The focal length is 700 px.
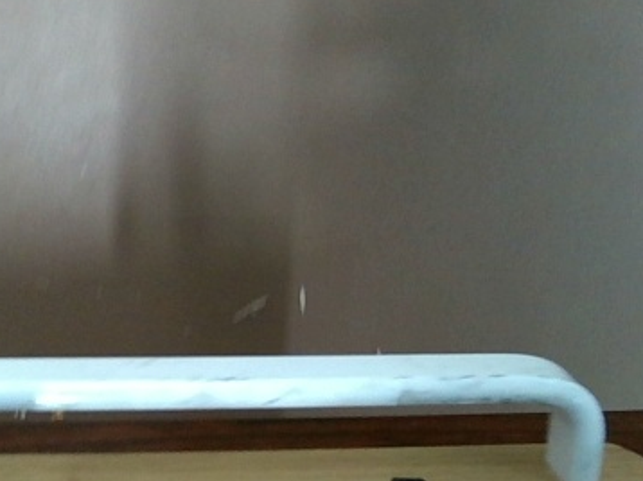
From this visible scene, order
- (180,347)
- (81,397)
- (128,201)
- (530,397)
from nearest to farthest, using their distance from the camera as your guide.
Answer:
(81,397) < (530,397) < (128,201) < (180,347)

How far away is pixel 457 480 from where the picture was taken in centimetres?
18.4

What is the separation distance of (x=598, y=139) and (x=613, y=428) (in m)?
0.136

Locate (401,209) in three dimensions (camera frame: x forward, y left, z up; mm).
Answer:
(312, -34, 14)

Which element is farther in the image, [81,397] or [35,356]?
[35,356]

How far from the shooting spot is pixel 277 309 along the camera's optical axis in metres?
0.317

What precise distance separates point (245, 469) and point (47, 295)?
160mm

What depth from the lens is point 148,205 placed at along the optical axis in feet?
0.960

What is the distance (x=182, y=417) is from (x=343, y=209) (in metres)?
0.134

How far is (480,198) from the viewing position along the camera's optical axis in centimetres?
31.6

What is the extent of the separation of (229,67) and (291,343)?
12.8cm

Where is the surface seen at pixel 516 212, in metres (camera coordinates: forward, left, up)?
(0.321, -0.085, 0.012)

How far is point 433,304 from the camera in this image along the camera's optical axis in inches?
12.94

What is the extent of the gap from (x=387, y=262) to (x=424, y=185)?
0.125 ft

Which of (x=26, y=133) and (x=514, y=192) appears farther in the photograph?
(x=514, y=192)

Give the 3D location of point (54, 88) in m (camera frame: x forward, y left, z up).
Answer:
(0.271, 0.109, 0.062)

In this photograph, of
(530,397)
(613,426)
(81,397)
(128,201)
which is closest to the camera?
(81,397)

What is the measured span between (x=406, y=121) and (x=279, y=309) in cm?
10.0

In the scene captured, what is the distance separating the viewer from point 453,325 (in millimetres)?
333

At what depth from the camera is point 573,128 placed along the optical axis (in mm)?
314

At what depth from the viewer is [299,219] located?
30.6 cm

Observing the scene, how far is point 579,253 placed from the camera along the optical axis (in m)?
0.332
